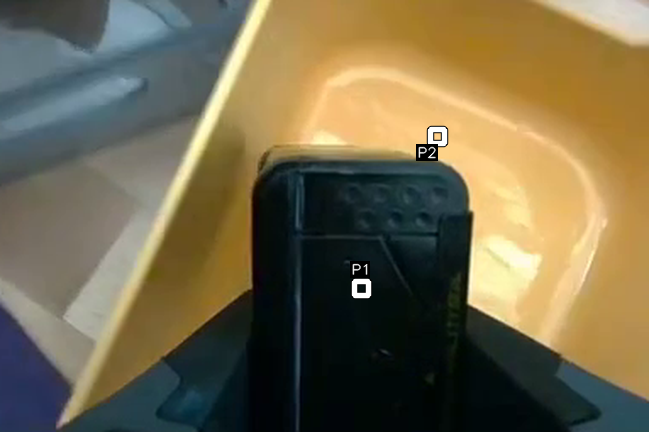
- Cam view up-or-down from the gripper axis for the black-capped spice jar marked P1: Up.
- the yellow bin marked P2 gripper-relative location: Right 0.04 m, up 0.01 m and forward 0.10 m.
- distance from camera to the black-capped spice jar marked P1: 0.08 m.
